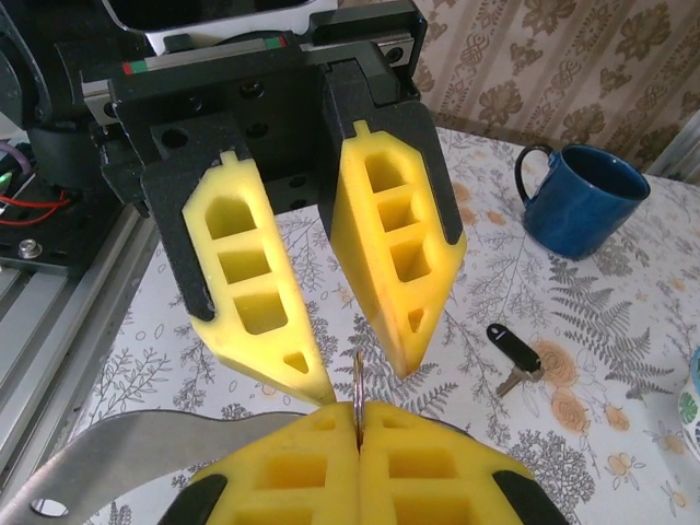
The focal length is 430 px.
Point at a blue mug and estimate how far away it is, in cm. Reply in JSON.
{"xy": [588, 191], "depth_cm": 37.9}
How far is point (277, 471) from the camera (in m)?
0.07
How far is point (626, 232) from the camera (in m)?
0.50
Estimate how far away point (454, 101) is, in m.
0.64
